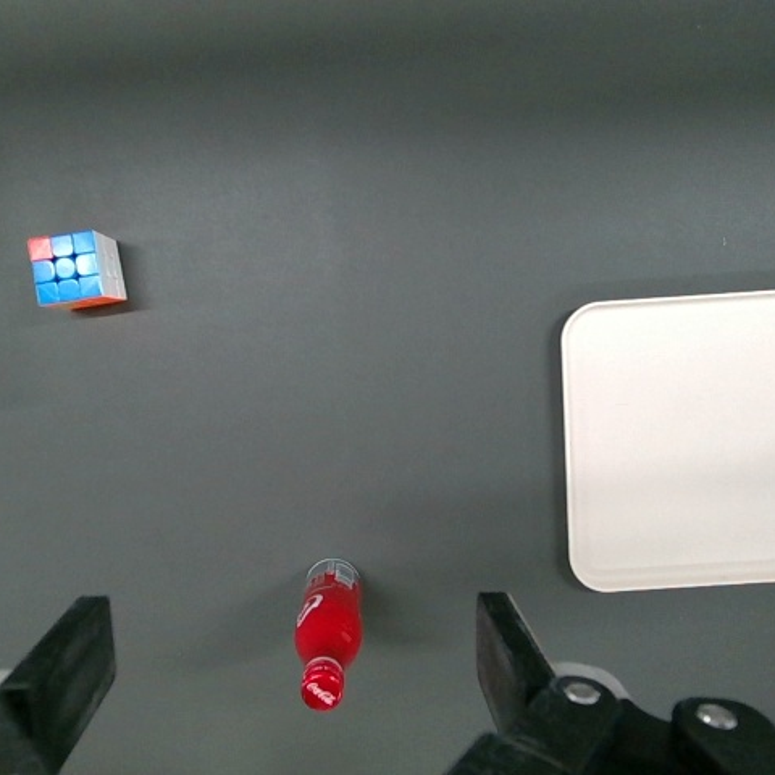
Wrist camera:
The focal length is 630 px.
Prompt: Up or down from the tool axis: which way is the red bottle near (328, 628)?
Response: Down

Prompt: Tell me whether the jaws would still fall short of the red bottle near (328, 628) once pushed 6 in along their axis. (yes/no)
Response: Yes

